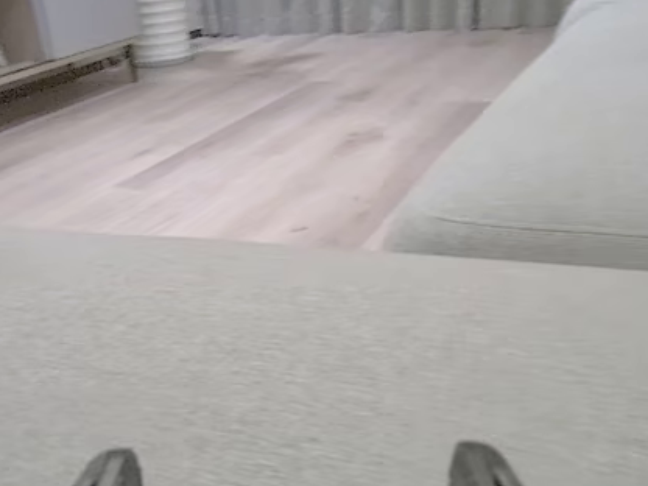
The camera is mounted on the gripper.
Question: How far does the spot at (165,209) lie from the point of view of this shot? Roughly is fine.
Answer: 173 cm

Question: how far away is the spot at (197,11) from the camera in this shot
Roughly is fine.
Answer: 417 cm

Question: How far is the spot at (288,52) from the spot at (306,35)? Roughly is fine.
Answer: 44 cm

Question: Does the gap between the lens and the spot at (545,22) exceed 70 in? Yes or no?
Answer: Yes

